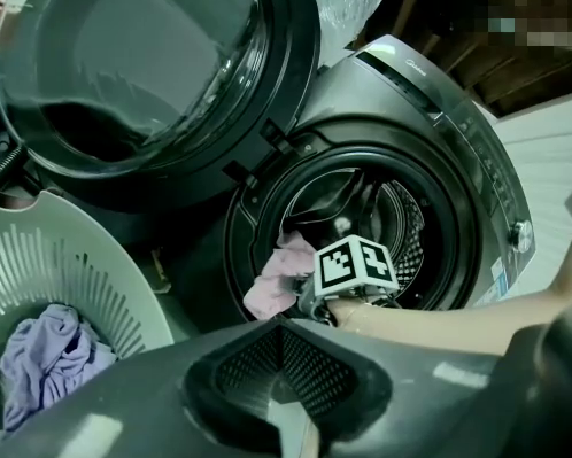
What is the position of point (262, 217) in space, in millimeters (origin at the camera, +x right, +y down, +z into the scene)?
(-46, -23, 334)

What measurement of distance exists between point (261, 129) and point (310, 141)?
98 millimetres

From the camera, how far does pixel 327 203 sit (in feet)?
2.35

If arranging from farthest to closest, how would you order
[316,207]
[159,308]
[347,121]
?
[316,207] → [347,121] → [159,308]

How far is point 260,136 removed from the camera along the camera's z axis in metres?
0.23

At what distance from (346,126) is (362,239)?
0.616 ft

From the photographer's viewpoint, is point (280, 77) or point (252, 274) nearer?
point (280, 77)

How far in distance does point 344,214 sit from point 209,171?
0.61 metres

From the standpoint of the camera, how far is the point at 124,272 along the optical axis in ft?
0.51

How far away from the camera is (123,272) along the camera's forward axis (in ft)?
0.51

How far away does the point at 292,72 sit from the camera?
18.1cm

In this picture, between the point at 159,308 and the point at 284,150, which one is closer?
the point at 159,308

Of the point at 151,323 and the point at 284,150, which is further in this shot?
the point at 284,150

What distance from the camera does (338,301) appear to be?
204 mm

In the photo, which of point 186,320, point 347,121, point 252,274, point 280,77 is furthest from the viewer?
point 186,320

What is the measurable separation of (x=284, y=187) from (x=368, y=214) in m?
0.51

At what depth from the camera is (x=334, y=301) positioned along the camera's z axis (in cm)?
20.7

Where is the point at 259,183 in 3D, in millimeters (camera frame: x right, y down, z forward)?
(-49, -85, 309)

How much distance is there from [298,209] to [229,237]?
0.47 metres

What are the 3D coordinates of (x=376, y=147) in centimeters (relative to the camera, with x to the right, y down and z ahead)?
(14.8, -13.4, 25.4)

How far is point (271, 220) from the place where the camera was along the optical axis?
1.089 feet

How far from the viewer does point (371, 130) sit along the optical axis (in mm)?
247

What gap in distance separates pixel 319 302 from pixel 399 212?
2.007ft
